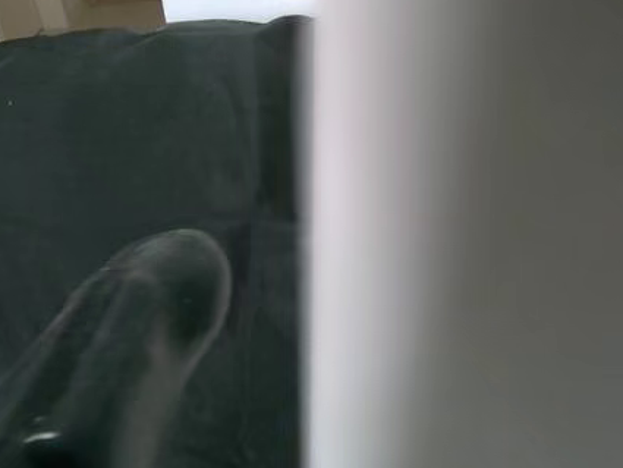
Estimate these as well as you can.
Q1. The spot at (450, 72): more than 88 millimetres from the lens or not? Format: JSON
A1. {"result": true}

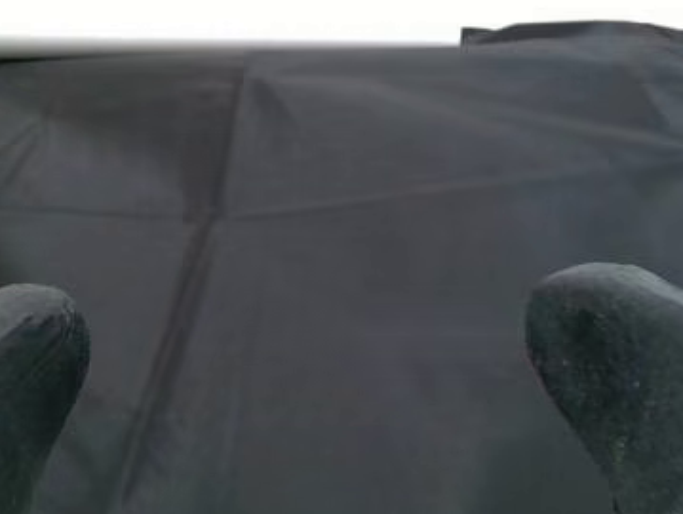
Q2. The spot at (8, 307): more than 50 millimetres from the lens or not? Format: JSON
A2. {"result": true}

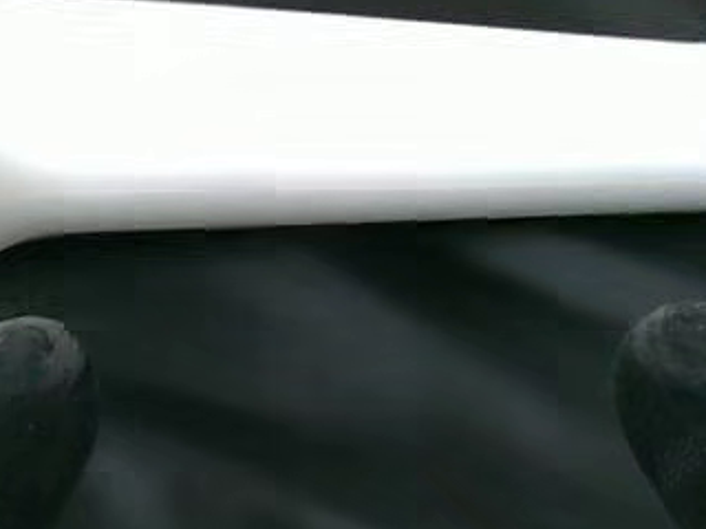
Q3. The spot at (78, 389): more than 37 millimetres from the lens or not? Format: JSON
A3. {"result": true}

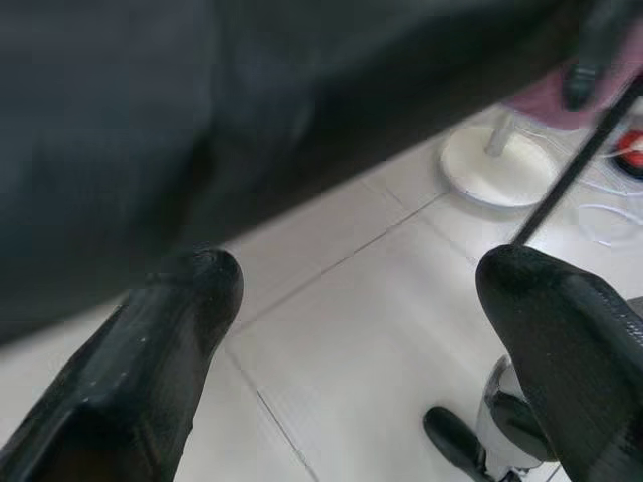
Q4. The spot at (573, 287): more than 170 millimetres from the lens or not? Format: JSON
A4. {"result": false}

